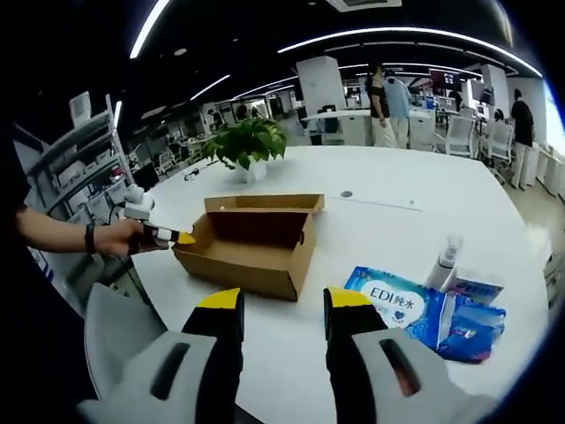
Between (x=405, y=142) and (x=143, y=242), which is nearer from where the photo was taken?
(x=143, y=242)

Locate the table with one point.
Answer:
(397, 203)

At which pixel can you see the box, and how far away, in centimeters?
(252, 252), 43.5 centimeters

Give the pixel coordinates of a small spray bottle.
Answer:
(444,261)

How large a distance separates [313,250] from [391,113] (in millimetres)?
2574

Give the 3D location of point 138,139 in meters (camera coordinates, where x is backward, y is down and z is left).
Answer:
(-4.079, -2.130, 4.432)

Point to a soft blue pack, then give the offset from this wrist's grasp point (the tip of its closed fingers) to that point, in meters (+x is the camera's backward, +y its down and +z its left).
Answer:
(397,304), offset (-0.083, 0.086, -0.158)

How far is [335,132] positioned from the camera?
4168 millimetres

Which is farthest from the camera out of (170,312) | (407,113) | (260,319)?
(407,113)

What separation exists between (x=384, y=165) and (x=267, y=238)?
23.24 inches

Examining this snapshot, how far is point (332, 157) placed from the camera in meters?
0.904

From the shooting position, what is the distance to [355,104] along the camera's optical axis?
14.676ft

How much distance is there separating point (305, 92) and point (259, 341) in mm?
6064

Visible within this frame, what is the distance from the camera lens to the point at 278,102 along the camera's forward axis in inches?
213.63

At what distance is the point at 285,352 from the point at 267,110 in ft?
20.972

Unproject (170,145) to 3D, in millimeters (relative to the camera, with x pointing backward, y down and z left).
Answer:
(-4883, -2026, 3586)

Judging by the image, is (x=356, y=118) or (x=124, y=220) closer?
(x=124, y=220)

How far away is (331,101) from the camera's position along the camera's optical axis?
4774mm

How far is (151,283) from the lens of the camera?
0.396 meters

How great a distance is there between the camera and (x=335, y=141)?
3.964 m

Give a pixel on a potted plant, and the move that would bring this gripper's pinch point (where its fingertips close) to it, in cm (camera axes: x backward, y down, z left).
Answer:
(247,142), offset (-58.7, -32.6, 15.8)

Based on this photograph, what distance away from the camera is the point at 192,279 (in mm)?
394
